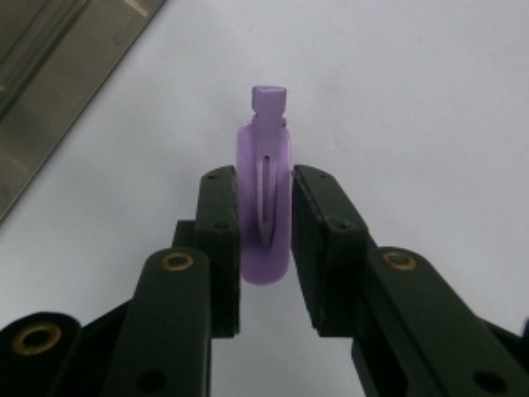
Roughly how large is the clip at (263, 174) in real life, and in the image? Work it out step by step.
True size ≈ 5.0 cm
Edge pixels: (263, 87), (263, 283)
Size in the image = 283 - 87 = 196 px
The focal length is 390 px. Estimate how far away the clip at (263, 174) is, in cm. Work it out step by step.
Distance = focal length · true size / size in the image = 390 · 5.0 / 196 = 9.9 cm
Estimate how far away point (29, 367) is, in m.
0.053
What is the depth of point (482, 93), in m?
0.126
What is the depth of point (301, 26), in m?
0.132
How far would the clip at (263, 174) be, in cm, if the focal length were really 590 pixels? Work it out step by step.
Distance = focal length · true size / size in the image = 590 · 5.0 / 196 = 15.1 cm
